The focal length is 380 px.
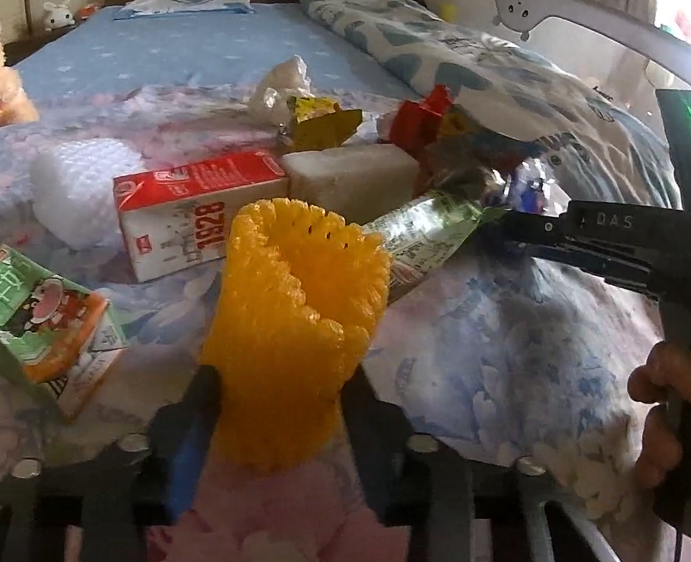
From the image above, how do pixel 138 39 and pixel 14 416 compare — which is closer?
pixel 14 416

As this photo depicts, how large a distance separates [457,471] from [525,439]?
109 millimetres

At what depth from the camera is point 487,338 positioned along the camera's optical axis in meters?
0.192

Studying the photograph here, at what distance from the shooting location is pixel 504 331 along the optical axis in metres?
0.198

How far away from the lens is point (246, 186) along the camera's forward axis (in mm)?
172

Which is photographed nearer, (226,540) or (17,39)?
(226,540)

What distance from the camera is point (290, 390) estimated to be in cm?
10.0

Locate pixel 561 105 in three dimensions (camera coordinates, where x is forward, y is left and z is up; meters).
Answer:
(0.595, -0.442, 0.333)

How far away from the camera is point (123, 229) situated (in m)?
0.148

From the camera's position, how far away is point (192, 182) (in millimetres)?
165

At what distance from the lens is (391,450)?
0.250ft

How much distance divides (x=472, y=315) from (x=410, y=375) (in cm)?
6.0

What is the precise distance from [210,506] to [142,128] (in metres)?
0.315

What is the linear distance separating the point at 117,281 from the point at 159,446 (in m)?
0.130

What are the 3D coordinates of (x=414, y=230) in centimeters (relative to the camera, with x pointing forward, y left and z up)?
(18.3, -3.5, 2.5)

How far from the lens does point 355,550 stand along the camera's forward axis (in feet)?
0.356

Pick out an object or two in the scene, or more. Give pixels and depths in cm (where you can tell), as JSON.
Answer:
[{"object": "red milk carton", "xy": [198, 214], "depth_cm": 16.8}, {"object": "bed", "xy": [185, 31], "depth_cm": 98.4}, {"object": "green wrapper", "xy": [423, 238], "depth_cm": 18.4}, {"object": "yellow wrapper", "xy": [319, 122], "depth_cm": 26.0}, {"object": "green carton", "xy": [33, 317], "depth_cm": 11.3}, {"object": "orange foam net", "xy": [295, 329]}]

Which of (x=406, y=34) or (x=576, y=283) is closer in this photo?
(x=576, y=283)
